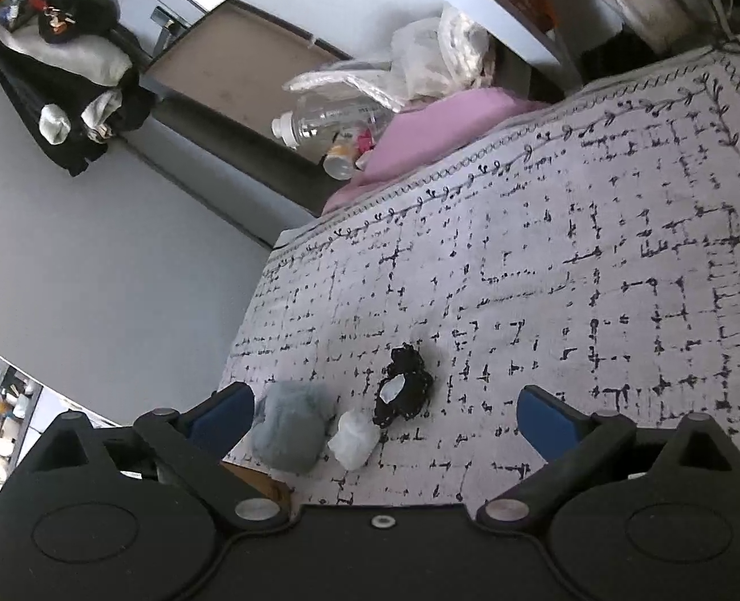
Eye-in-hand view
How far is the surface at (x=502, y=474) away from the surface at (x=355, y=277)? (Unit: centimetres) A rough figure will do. About 30 cm.
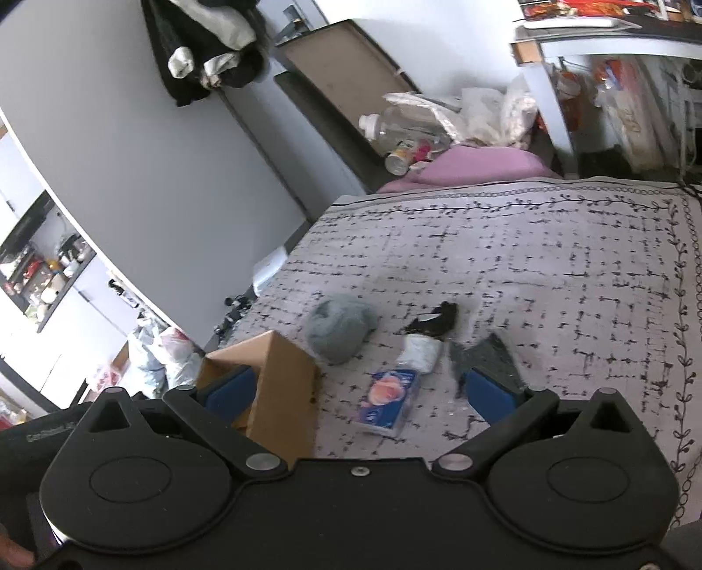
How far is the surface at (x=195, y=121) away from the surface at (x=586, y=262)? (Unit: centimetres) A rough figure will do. About 160 cm.
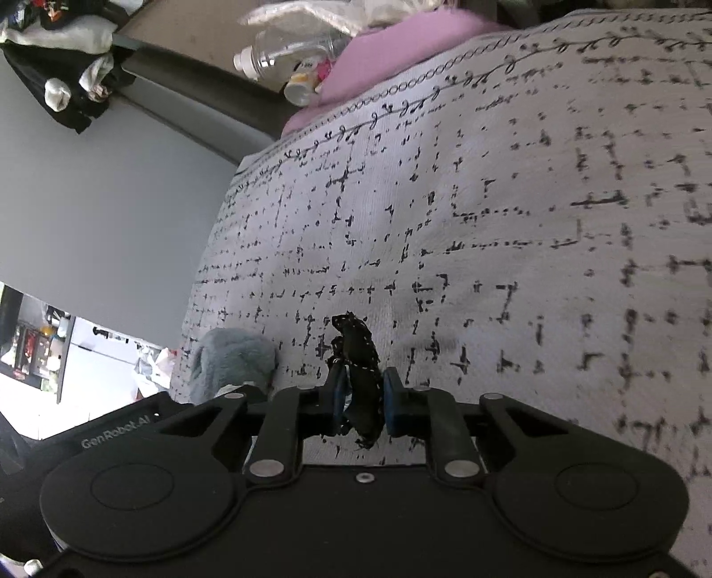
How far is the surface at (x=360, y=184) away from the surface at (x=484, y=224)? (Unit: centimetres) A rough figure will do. About 13 cm.
